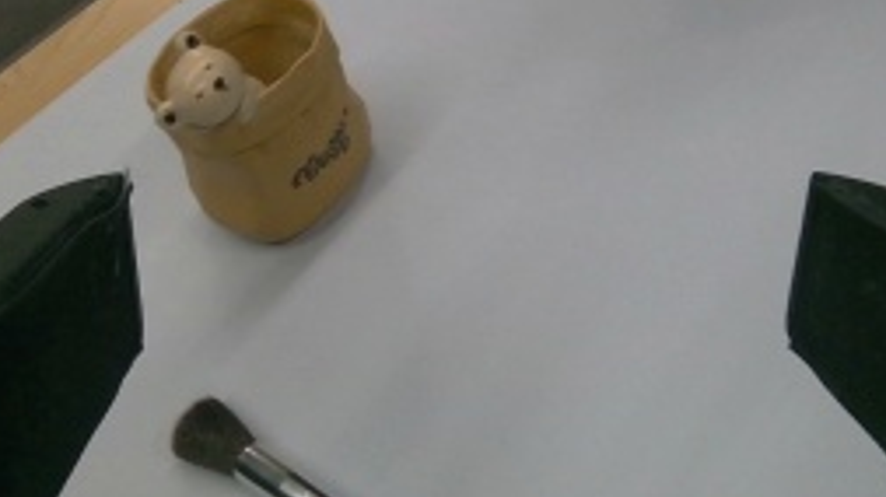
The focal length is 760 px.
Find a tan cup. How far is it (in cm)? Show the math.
Location: (274, 166)
Edges: (215, 8), (311, 222)
Size in the image = sqrt((311 - 215)^2 + (222 - 8)^2) = 235 px
True size ≈ 10.1 cm
Distance from the camera = focal length * true size / size in the image = 760 * 10.1 / 235 = 32.7 cm
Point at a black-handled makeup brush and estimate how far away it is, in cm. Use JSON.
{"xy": [211, 435], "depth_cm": 27.0}
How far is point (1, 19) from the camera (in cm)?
171.6
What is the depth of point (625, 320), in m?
0.27
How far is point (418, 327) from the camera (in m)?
0.29
